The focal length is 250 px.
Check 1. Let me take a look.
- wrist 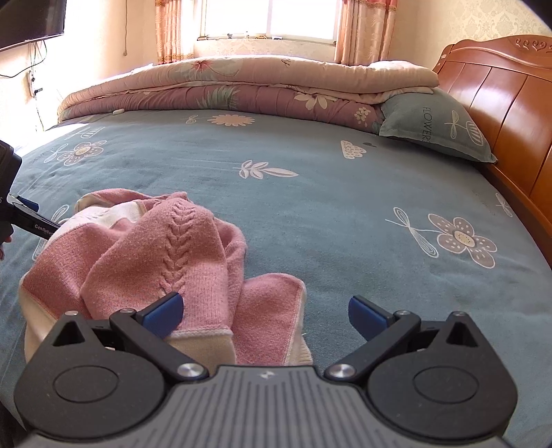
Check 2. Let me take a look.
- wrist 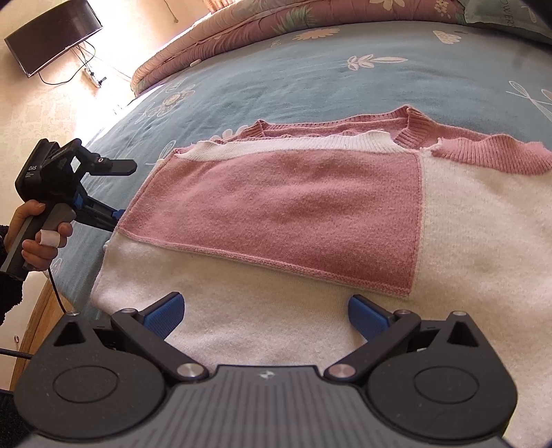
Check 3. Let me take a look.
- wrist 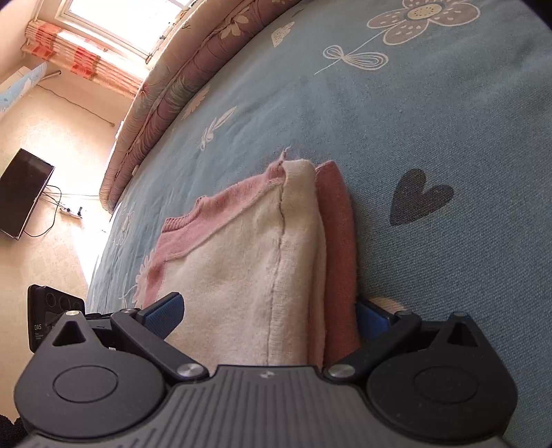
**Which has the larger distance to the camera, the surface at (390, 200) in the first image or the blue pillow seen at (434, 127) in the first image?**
the blue pillow seen at (434, 127) in the first image

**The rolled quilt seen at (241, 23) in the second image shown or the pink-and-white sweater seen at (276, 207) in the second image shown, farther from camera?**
the rolled quilt

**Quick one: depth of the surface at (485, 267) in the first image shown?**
~0.305 m

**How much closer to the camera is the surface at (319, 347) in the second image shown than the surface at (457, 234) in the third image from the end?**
0.237 m

